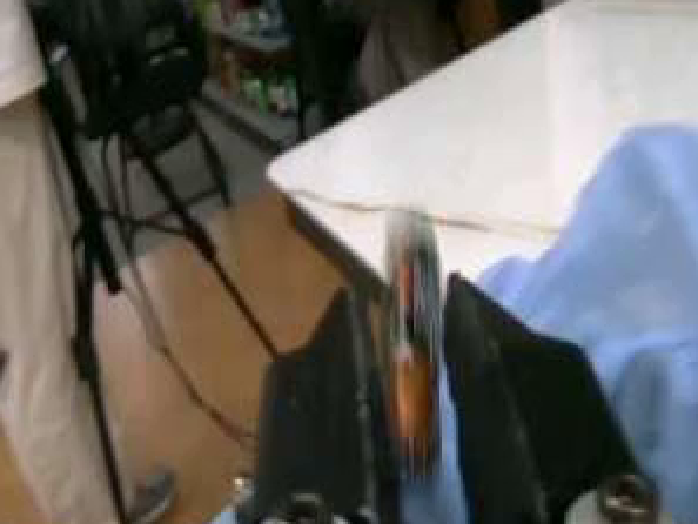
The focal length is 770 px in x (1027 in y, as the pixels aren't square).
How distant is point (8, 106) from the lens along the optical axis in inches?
47.01

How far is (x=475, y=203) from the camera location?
1.955 ft

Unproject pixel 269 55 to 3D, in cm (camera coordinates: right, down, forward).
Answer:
(-33.9, -64.2, 320.1)

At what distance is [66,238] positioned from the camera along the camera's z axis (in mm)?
1315

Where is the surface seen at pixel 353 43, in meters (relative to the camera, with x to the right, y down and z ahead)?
(0.008, -0.508, 2.410)

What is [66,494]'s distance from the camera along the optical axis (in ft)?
4.480

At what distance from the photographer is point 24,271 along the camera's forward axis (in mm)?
1252

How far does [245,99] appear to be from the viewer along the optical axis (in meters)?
3.647

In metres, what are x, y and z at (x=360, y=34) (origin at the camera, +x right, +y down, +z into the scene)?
(0.030, -0.520, 2.365)

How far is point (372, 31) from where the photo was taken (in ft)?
7.563

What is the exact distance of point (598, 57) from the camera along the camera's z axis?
749mm

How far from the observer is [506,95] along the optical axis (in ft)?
2.431
